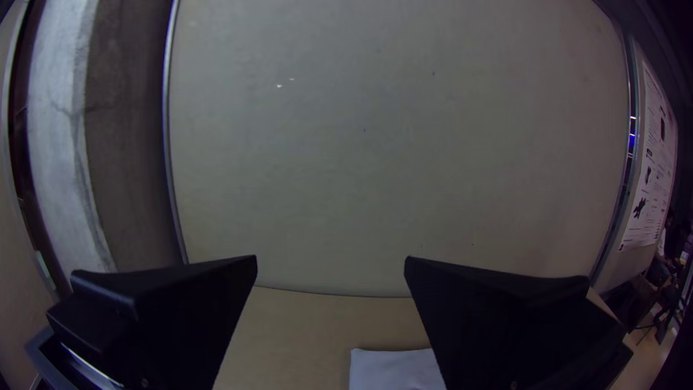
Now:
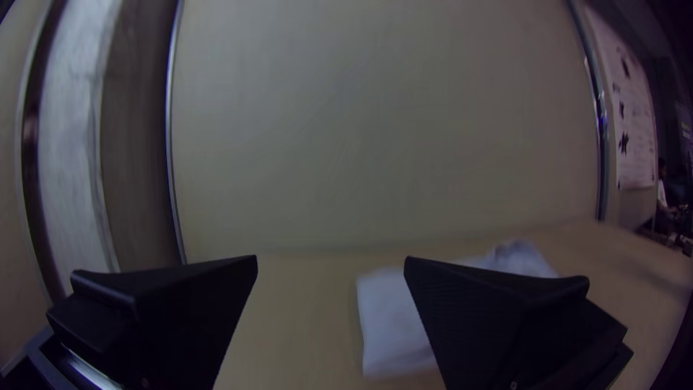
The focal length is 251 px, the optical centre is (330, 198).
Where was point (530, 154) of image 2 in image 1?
[543, 230]
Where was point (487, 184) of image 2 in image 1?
[493, 257]
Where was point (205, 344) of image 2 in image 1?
on the gripper
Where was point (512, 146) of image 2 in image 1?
[528, 223]
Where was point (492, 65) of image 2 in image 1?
[535, 135]
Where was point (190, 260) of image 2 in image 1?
hidden
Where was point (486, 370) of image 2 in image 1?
on the gripper
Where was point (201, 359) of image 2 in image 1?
on the gripper
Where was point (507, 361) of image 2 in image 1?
on the gripper
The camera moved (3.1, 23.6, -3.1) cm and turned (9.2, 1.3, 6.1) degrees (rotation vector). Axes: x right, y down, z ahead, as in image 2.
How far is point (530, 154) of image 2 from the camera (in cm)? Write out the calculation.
In image 1: (543, 230)
Lens distortion: too large to triangulate
Depth ≈ 54.5 cm
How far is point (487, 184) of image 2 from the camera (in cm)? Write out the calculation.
In image 1: (493, 257)
Lens distortion: too large to triangulate
Depth ≈ 56.4 cm
